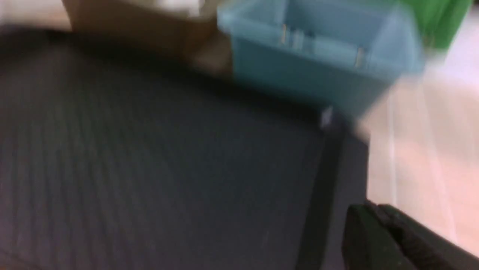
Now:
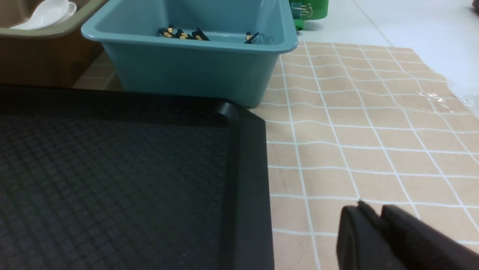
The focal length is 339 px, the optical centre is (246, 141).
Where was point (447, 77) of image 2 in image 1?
out of view
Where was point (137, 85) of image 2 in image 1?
[246, 81]
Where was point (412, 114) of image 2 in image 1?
out of view
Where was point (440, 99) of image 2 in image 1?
out of view
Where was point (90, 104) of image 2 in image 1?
[200, 87]
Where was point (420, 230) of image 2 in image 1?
on the gripper
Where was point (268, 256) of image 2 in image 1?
out of view
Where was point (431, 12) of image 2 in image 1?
out of view
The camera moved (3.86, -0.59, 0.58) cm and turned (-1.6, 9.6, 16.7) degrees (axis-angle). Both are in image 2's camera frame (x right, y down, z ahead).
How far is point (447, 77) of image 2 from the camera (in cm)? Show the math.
Same point in image 1: out of view, so can't triangulate
Estimated depth ≈ 57.3 cm
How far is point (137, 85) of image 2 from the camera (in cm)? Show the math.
Same point in image 1: (246, 81)
Lens distortion: small
Corrected for the turn = (246, 81) rotated by (1.6, -9.6, -16.7) degrees = (170, 81)
Parallax in x = 170 - 137 = 33 px
Pixels from centre = 170 - 246 = -76 px
Depth = (focal length * move right - pixels from centre * move ahead) / parallax = (339 * 3.86 - (-76) * 0.58) / 33 = (1308.54 - (-44.08)) / 33 = 1352.62 / 33 = 41.0 cm
